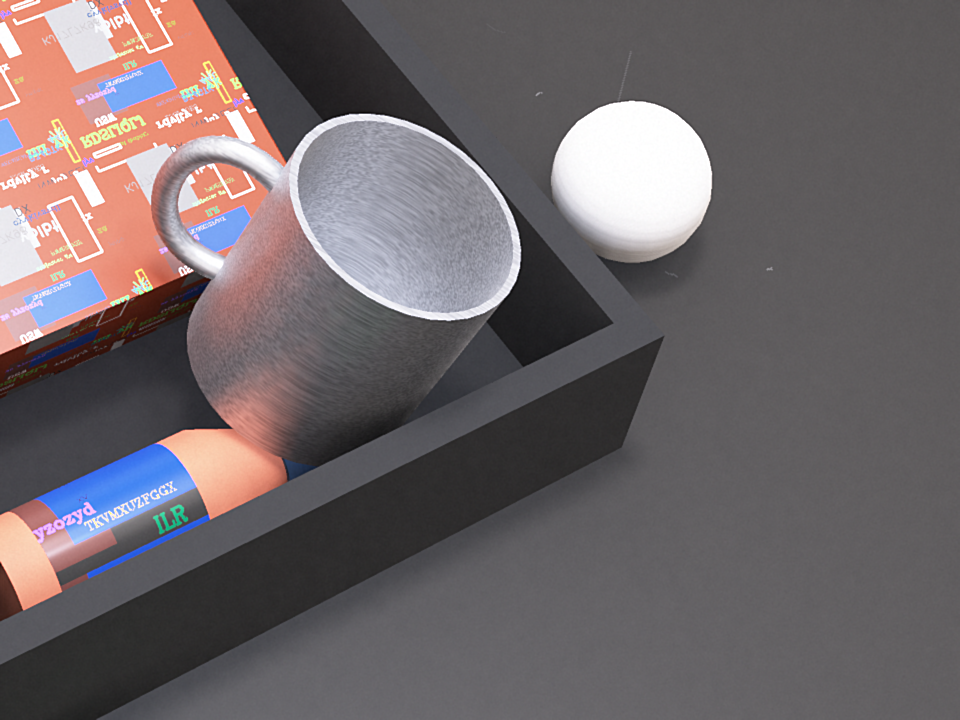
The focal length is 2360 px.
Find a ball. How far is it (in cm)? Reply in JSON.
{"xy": [632, 181], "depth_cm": 94.7}
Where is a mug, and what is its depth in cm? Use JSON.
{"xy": [311, 321], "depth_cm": 80.7}
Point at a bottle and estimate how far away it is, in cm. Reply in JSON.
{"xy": [129, 510], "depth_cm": 82.8}
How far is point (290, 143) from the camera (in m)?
1.002
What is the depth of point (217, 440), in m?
0.854
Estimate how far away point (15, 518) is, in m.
0.822
